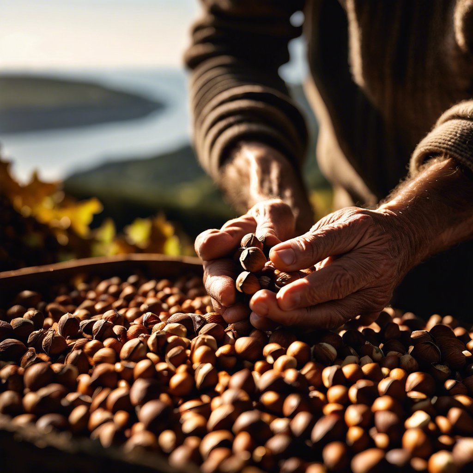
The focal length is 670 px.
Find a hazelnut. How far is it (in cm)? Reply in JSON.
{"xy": [252, 426], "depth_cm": 35.3}
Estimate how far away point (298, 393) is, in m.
0.381
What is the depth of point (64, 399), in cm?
37.5
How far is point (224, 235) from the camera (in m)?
0.465
